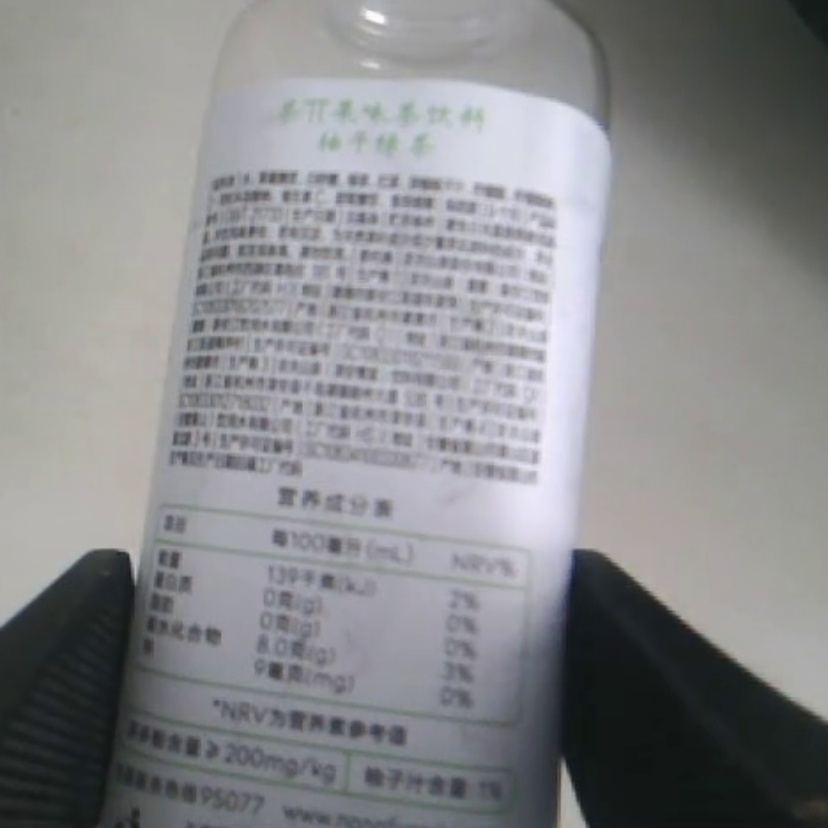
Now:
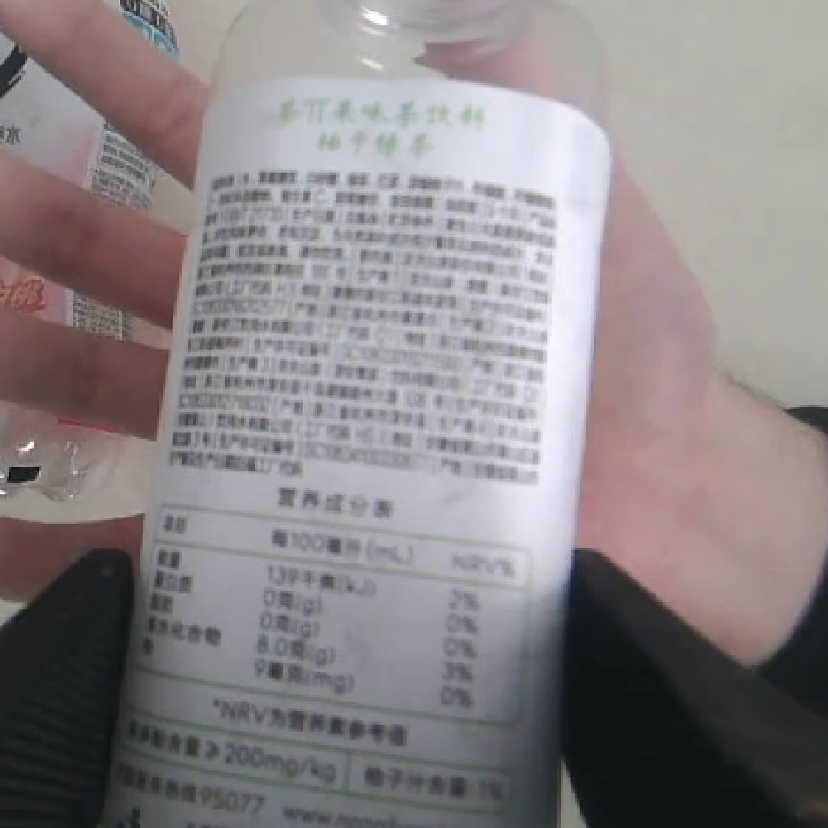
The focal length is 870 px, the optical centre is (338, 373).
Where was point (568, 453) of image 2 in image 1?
moved
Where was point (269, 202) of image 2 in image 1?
moved
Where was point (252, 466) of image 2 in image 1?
moved
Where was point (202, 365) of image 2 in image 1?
moved
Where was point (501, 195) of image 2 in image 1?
moved
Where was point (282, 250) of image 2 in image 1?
moved
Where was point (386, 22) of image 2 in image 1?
moved
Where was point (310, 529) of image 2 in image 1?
moved
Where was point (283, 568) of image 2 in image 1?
moved
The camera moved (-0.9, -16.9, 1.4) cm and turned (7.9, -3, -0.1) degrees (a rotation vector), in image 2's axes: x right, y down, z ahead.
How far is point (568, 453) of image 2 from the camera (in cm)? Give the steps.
Same point in image 1: it moved, so can't triangulate
Depth by eye ≈ 10.6 cm
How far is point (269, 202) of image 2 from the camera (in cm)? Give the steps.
Same point in image 1: it moved, so can't triangulate
Depth by eye ≈ 10.7 cm
